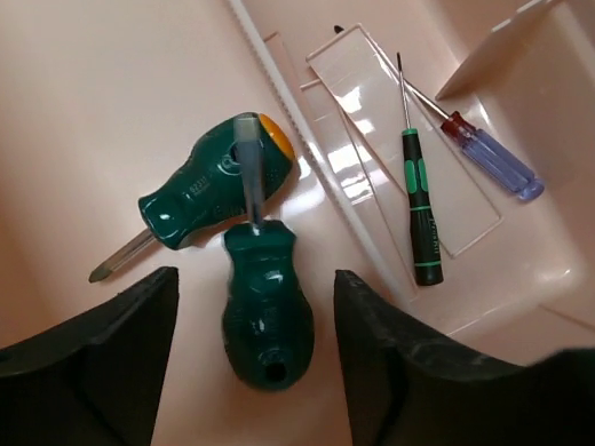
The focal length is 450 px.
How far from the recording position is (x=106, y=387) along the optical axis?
8.5 cm

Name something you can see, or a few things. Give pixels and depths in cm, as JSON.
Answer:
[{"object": "dark-handled", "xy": [417, 207], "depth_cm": 28.9}, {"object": "tray floor", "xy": [50, 87], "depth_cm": 19.3}]

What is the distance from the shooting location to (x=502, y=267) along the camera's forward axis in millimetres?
298

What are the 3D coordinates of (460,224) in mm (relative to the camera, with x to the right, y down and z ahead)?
(106, 1, 298)

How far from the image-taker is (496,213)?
298 millimetres

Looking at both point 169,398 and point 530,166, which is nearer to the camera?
point 169,398

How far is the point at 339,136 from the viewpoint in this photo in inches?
11.93

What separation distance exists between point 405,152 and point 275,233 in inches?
6.23

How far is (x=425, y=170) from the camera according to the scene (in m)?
0.293

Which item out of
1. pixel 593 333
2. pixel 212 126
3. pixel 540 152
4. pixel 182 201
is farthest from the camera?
pixel 540 152

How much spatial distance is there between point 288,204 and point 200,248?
0.040 metres

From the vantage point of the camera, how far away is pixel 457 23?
291 mm

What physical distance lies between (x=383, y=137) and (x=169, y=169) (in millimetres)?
162

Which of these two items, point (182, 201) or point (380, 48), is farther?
point (380, 48)

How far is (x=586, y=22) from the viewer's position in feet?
0.674

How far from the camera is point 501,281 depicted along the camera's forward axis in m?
0.298

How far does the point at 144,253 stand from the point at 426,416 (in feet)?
0.485

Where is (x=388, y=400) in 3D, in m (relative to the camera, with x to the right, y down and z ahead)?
(0.016, 0.031, 0.079)
